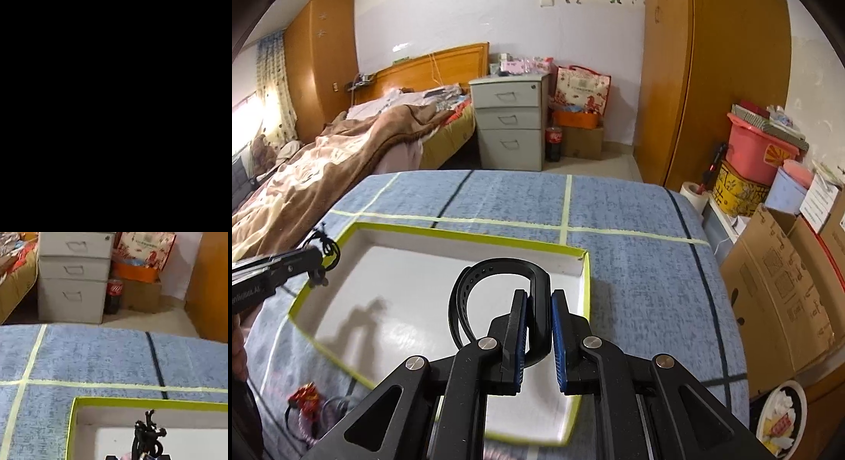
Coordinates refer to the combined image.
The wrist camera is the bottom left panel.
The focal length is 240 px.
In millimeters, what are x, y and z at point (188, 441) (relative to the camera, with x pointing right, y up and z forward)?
(71, -89, 204)

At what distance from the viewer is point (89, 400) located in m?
0.20

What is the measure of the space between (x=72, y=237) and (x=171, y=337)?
989 millimetres

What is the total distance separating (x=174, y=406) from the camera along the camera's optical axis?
0.681 ft

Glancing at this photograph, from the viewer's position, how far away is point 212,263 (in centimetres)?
133.9

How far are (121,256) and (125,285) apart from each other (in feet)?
0.66

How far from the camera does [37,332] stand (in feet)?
1.09

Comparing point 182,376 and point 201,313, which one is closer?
point 182,376

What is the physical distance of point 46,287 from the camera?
1277mm

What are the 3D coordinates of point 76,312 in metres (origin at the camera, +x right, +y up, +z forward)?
(-0.218, 0.201, 1.383)

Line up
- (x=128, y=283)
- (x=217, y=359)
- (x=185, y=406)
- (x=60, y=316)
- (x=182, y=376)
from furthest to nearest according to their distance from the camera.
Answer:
(x=128, y=283) > (x=60, y=316) > (x=217, y=359) > (x=182, y=376) > (x=185, y=406)

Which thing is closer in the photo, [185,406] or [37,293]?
[185,406]

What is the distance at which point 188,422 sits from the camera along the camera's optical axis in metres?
0.21

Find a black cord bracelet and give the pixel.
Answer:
[145, 444]

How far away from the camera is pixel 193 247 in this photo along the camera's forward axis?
1.60 meters

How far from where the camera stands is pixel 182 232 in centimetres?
154.8

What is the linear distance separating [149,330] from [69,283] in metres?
0.56

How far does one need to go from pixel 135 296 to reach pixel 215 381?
1355mm
